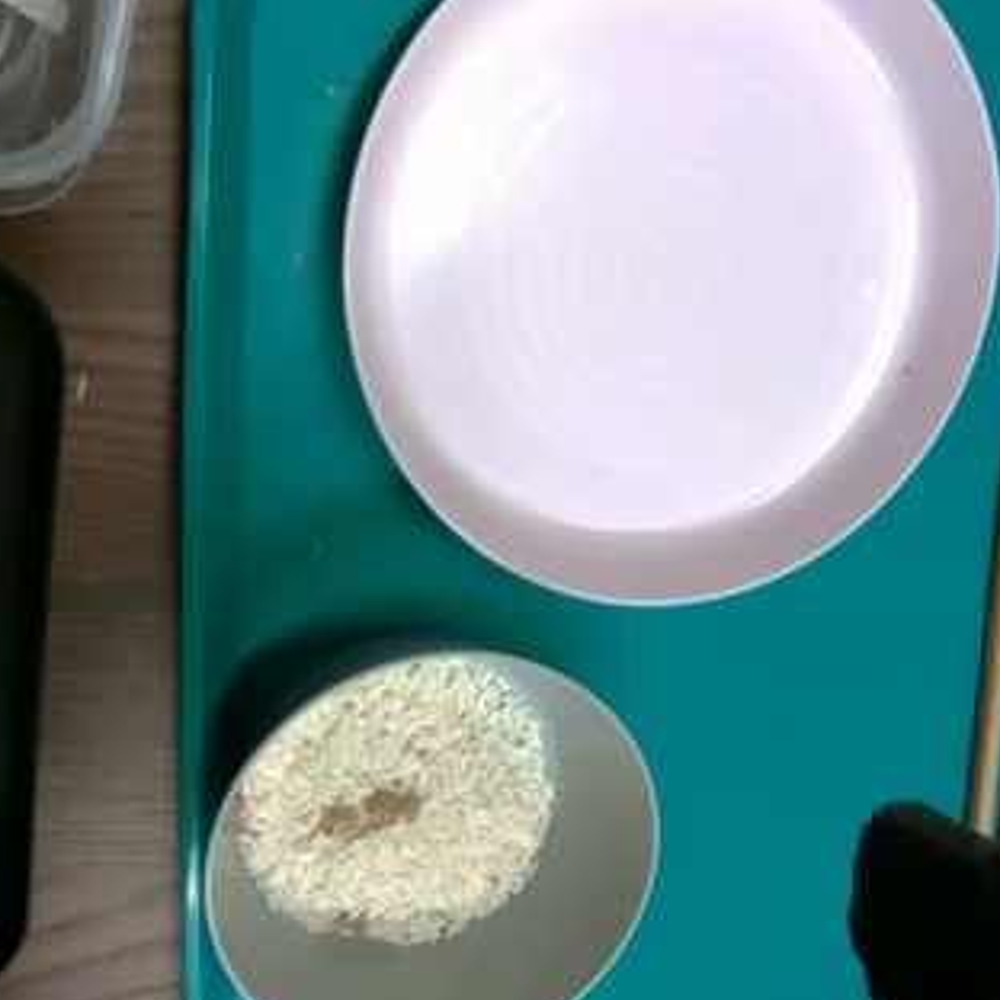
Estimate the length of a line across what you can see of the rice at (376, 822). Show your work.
True size: about 9.2 cm
Edges: (261, 890), (538, 728)
Size in the image = sqrt((538 - 261)^2 + (890 - 728)^2) = 321 px
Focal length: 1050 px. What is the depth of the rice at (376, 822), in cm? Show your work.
Distance from the camera = focal length * true size / size in the image = 1050 * 9.2 / 321 = 30.1 cm
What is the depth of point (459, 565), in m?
0.30
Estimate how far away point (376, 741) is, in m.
0.29
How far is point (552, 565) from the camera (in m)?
0.29
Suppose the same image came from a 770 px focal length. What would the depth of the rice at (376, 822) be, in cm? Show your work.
Distance from the camera = focal length * true size / size in the image = 770 * 9.2 / 321 = 22.1 cm
